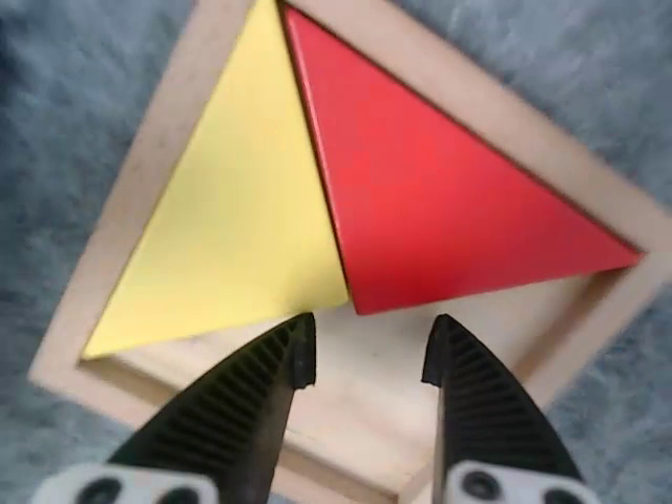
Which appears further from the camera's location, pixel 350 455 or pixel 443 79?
pixel 350 455

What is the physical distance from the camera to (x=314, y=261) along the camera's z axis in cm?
13.1

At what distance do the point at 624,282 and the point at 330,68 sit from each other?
97 millimetres

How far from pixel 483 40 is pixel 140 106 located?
0.089 meters

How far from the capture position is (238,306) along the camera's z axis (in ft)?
0.443

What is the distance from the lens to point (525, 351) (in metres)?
0.140

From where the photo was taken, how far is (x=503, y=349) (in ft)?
0.458

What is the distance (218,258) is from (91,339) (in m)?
0.047

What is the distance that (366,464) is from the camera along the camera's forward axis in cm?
15.4

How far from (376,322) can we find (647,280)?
74 millimetres

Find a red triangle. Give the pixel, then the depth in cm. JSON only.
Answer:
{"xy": [431, 198], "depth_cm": 12.4}

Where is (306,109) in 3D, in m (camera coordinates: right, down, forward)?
(-0.006, -0.034, 0.119)

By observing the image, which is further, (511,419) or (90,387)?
(90,387)

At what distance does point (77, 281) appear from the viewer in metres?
0.134

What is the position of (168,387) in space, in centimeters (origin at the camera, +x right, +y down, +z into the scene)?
(-5.0, 4.4, 14.7)

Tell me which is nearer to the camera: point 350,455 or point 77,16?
point 77,16

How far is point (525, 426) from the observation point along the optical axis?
3.41 inches

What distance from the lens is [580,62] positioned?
4.66 inches
